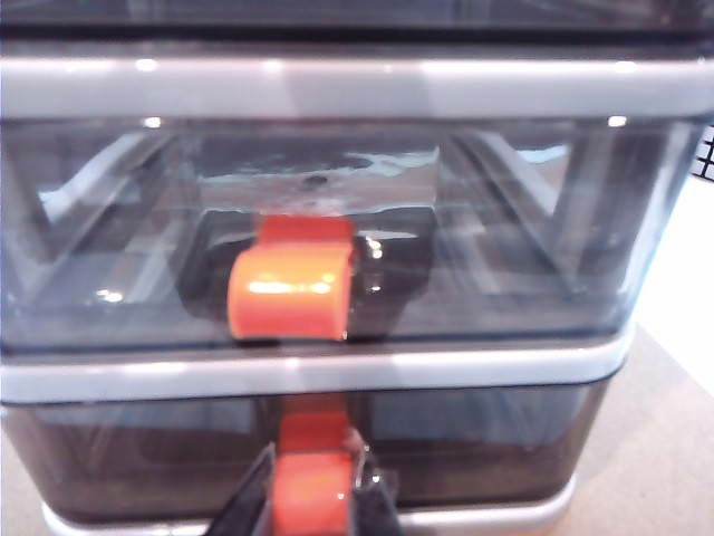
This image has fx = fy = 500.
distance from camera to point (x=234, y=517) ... 7.8 cm.
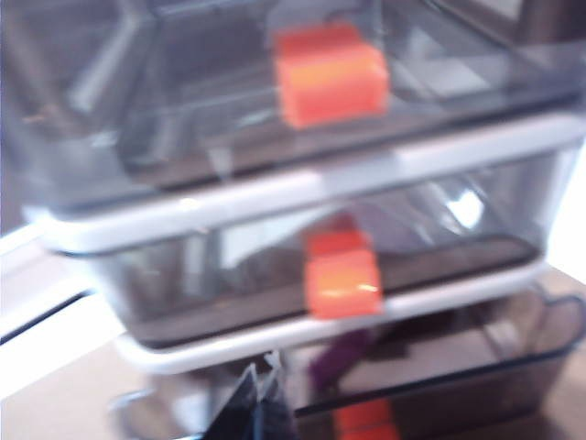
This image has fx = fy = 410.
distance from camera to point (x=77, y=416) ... 26.4 cm.
